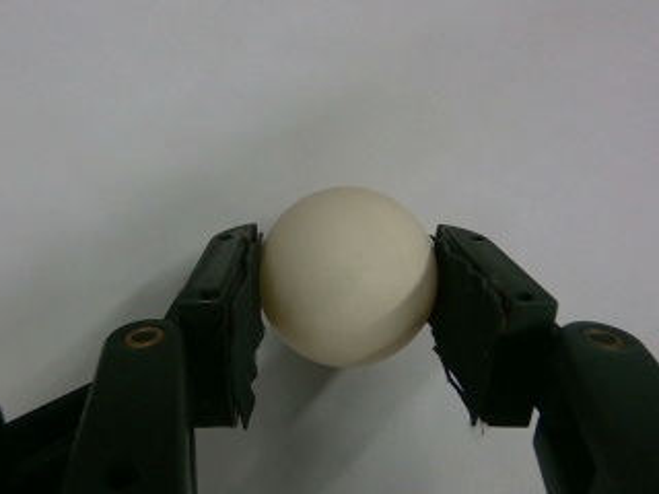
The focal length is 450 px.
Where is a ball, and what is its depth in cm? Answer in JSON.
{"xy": [349, 272], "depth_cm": 7.9}
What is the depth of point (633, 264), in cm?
14.8
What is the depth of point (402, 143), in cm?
15.9
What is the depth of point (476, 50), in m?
0.178
